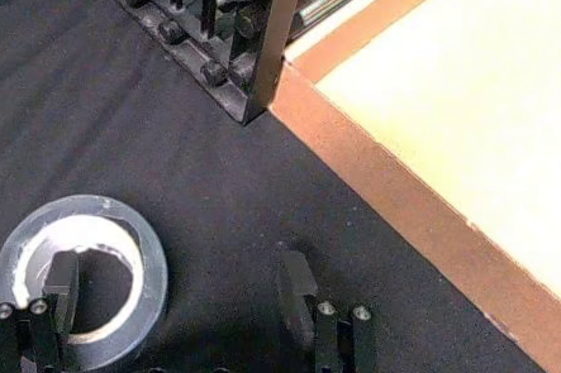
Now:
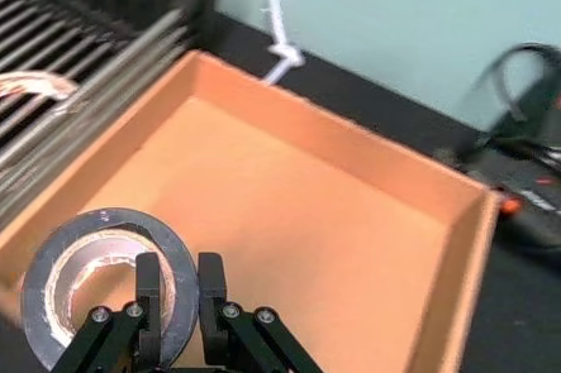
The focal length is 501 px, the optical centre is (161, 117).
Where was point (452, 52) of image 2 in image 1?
out of view
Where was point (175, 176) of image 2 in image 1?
[498, 22]
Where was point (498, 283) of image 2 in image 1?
out of view
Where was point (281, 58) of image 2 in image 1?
out of view
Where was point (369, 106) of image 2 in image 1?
out of view
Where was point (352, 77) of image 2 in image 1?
out of view
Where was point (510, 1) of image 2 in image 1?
out of view
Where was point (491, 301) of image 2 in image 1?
out of view
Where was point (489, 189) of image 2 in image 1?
out of view
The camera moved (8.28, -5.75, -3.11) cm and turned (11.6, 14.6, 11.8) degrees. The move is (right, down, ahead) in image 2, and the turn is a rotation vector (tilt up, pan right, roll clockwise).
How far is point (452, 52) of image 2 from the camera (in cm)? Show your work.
Same point in image 1: out of view, so can't triangulate
Estimated depth ~ 34.4 cm
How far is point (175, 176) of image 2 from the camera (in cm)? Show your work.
Same point in image 1: (498, 22)
Lens distortion: small
Corrected for the turn = (498, 22) rotated by (-11.6, -14.6, -11.8) degrees = (319, 84)
Shift in x = 319 - 175 = 144 px
Pixels from centre = 319 - 161 = 158 px
Depth = (focal length * move right - pixels from centre * move ahead) / shift = (501 * 8.28 - 158 * (-3.11)) / 144 = (4148.28 - (-491.38)) / 144 = 4639.66 / 144 = 32.2 cm
